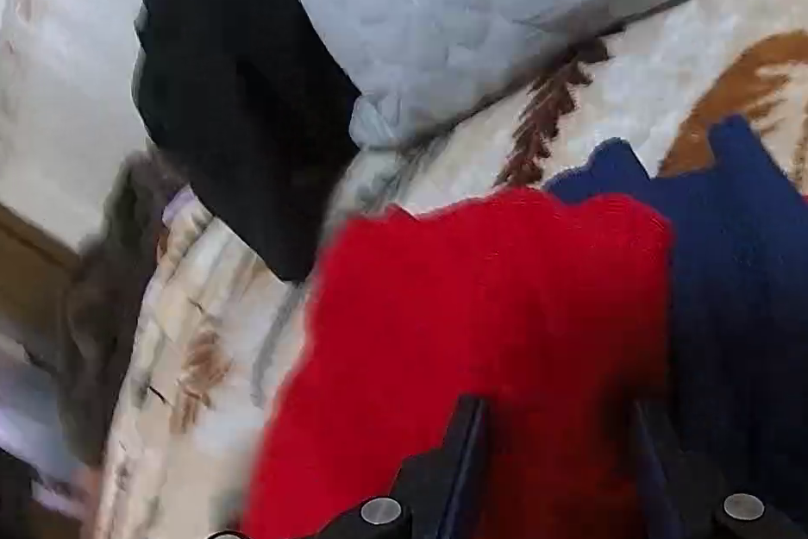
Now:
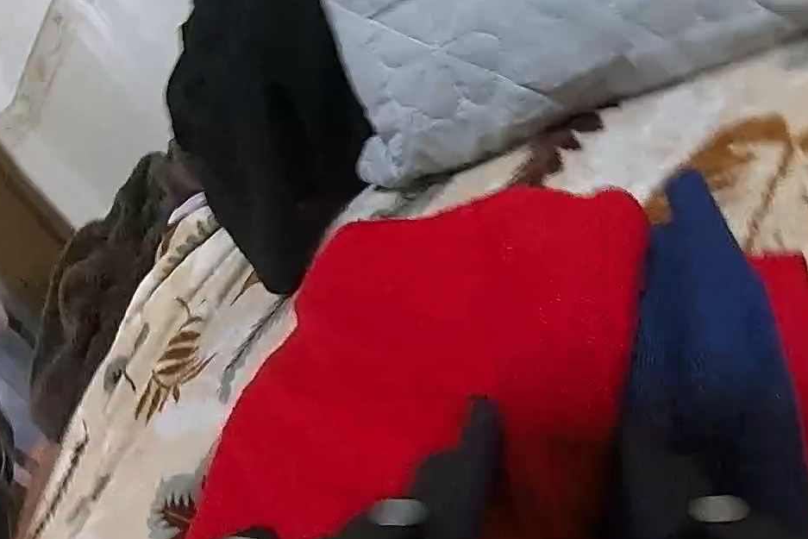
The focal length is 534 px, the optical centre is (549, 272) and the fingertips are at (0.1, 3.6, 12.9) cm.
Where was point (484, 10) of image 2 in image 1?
out of view
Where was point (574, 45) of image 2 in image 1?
out of view
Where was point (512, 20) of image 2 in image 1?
out of view
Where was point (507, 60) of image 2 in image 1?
out of view
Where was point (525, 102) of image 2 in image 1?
[522, 40]
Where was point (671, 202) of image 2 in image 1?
[712, 144]
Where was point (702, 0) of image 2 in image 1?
out of view
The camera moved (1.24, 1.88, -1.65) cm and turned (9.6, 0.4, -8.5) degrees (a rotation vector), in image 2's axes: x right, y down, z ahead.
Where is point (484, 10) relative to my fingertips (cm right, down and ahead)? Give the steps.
Same point in image 1: out of view, so can't triangulate
Estimated depth ≈ 26.1 cm
Right of the camera ≈ -3.5 cm
Down from the camera ≈ -14.1 cm
From the fingertips = (right, down, depth) − fingertips = (-3.5, -14.1, 26.1) − (0.1, 3.6, 12.9) = (-3.6, -17.7, 13.2) cm
Would closing now pinch that exact spot? no
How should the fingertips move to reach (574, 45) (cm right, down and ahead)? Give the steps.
Same point in image 1: out of view, so can't triangulate
Estimated depth ≈ 25.9 cm
Right of the camera ≈ 1.3 cm
Down from the camera ≈ -11.8 cm
From the fingertips = (right, down, depth) − fingertips = (1.3, -11.8, 25.9) − (0.1, 3.6, 12.9) = (1.2, -15.4, 13.0) cm
Would closing now pinch that exact spot? no
